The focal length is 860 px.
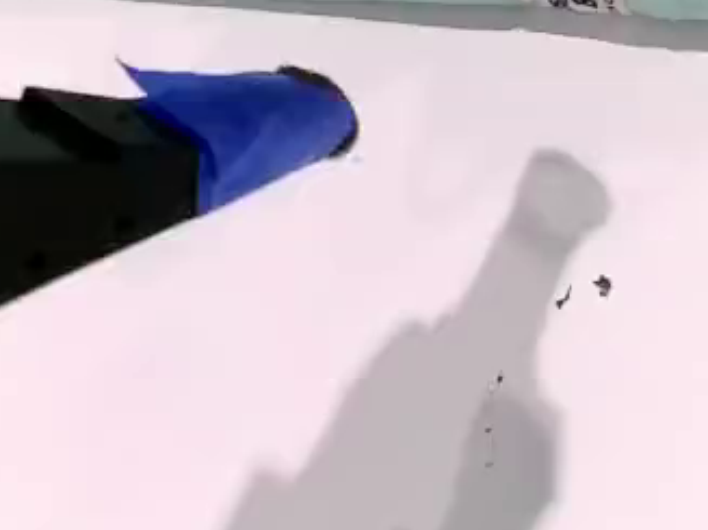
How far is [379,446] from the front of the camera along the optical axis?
5.74 inches

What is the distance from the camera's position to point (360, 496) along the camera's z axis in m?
0.146

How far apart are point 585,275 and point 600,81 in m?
0.033

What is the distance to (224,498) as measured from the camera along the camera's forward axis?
162mm

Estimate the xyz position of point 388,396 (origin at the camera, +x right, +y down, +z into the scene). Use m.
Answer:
(0.006, 0.022, 0.147)

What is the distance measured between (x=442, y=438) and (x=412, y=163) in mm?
48

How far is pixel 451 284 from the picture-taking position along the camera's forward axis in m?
0.145

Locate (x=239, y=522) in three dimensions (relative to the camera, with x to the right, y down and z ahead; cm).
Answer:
(-2.0, 4.6, 15.9)

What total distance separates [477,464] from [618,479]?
0.073ft

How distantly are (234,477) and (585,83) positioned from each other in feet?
0.309

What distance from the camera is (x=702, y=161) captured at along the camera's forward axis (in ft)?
0.409

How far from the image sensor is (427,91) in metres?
0.155

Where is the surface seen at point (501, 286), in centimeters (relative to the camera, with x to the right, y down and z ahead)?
(2.4, 0.3, 13.9)

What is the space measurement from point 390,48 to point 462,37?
1.5 centimetres

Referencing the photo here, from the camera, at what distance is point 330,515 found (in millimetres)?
149

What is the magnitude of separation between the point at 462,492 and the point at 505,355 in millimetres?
22

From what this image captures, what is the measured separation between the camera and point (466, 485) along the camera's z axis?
13.6cm

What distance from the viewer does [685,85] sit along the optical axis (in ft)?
0.420
